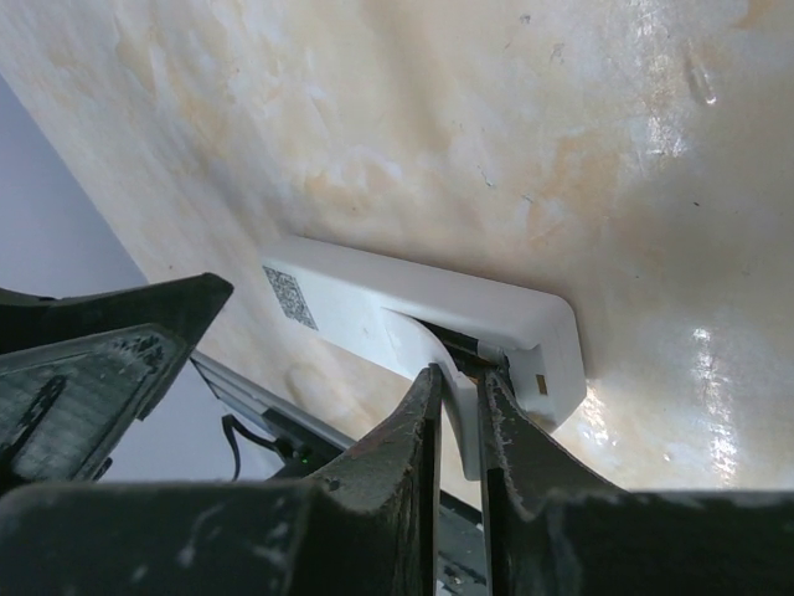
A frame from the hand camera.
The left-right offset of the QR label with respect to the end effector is 73 millimeters left.
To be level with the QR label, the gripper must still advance 64 millimeters.
